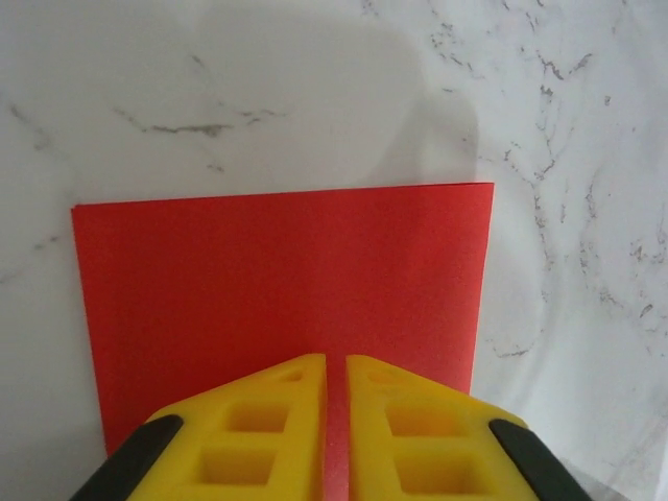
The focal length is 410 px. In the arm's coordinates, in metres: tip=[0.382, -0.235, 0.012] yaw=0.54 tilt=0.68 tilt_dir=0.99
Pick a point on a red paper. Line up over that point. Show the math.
Red paper: pixel (207, 291)
Spot straight below the gripper: (336, 376)
Offset right in the picture: about -0.028 m
Offset up in the picture: about 0.026 m
Picture right, in the arm's axes = (cos(yaw), sin(yaw)) = (cos(0.54), sin(0.54)) = (0.858, 0.514)
Picture up, in the arm's axes = (-sin(yaw), cos(yaw)) = (-0.514, 0.858)
Move = offset right * picture right + offset up * picture up = -0.028 * (0.858, 0.514) + 0.026 * (-0.514, 0.858) = (-0.037, 0.008) m
New position = tip + move = (0.382, -0.235) + (-0.037, 0.008) = (0.345, -0.227) m
Length of the move = sqrt((-0.037)^2 + 0.008^2) = 0.038 m
Lined up already (within 0.02 m)? 0.038 >= 0.02, so no
